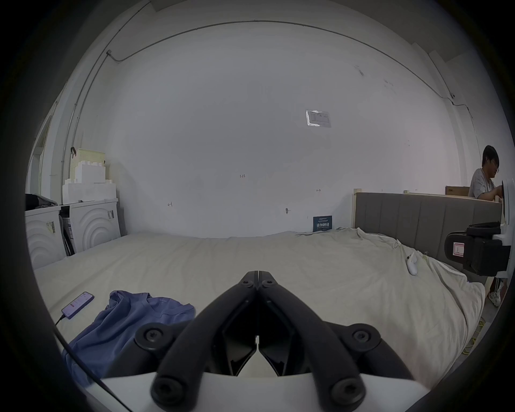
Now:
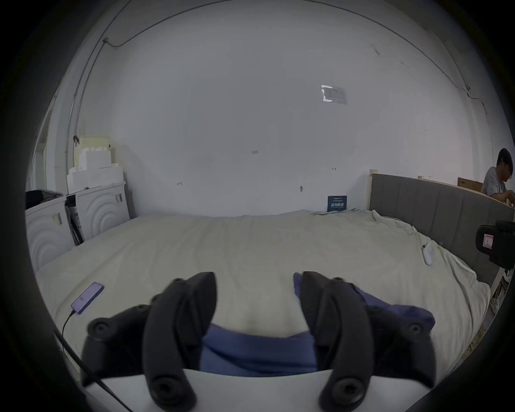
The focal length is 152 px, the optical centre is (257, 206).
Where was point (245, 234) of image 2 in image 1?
[231, 254]
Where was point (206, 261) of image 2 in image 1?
[193, 278]
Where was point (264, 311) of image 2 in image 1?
hidden
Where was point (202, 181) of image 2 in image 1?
[192, 202]
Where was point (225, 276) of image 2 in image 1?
[209, 293]
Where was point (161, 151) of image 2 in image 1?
[154, 172]
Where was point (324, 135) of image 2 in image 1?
[308, 158]
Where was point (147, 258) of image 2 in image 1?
[137, 273]
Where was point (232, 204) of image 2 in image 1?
[220, 226]
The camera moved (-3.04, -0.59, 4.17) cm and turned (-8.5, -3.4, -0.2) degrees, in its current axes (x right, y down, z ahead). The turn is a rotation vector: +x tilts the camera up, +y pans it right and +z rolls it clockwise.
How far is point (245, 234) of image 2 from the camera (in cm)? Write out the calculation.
Match in image 1: (231, 254)
Lens distortion: small
Corrected for the turn = (231, 254) rotated by (8.5, 3.4, 0.2) degrees = (241, 230)
Disparity in x = 241 - 245 = -4 px, too small to triangulate
Depth ≈ 77.2 cm
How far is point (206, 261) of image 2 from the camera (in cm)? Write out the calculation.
Match in image 1: (193, 278)
Lens distortion: too large to triangulate
Depth ≈ 51.8 cm
